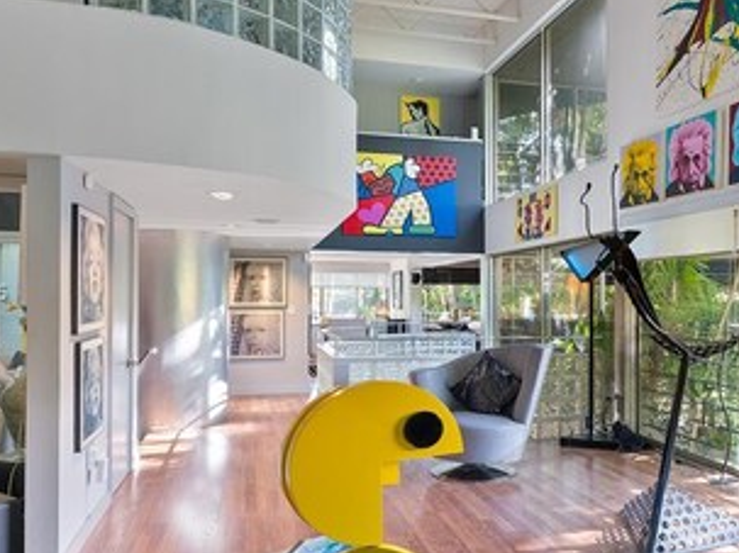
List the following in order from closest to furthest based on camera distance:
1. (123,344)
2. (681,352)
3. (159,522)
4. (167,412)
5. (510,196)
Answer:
(681,352), (159,522), (123,344), (167,412), (510,196)

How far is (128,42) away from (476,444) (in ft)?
11.3

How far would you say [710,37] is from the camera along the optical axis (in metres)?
5.07

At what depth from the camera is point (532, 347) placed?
551 cm

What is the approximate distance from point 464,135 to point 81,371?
28.3 ft

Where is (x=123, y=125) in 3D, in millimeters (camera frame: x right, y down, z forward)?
(-1241, -783, 3825)

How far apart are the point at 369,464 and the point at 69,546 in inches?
97.2

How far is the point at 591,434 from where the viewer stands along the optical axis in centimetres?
646

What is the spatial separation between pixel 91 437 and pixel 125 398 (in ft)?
4.09

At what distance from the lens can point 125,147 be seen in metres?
3.84

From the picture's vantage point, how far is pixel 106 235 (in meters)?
4.81

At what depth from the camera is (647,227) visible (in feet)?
19.7

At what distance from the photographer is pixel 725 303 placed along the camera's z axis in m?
5.16

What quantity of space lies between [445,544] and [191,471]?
9.07 feet

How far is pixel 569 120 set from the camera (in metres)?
8.05

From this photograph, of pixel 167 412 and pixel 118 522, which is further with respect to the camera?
pixel 167 412

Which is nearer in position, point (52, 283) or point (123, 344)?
point (52, 283)

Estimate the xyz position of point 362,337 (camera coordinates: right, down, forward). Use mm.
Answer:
(-37, 896, 10038)

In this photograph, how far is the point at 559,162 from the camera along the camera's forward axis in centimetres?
826

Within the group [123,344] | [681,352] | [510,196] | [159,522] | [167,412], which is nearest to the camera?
[681,352]

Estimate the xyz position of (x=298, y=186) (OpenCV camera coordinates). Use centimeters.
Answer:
(-42, -58, 453)

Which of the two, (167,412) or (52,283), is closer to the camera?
(52,283)

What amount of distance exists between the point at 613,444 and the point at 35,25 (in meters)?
5.49
